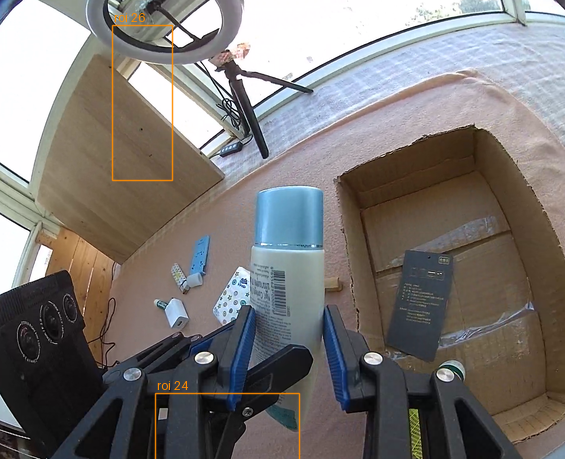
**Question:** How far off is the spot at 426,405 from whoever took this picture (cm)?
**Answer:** Roughly 5.6 cm.

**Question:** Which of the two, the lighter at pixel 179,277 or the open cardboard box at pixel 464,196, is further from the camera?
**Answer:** The lighter.

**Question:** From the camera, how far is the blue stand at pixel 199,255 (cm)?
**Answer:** Roughly 42.0 cm.

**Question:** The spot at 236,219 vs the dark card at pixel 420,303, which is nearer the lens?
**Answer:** The dark card at pixel 420,303.

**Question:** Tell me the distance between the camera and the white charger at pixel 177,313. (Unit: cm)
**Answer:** Roughly 36.6 cm.

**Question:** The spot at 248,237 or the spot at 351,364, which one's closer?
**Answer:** The spot at 351,364.

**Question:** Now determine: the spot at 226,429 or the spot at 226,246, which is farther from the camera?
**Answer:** The spot at 226,246.

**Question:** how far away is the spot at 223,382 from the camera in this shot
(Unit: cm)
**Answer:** Roughly 6.6 cm.

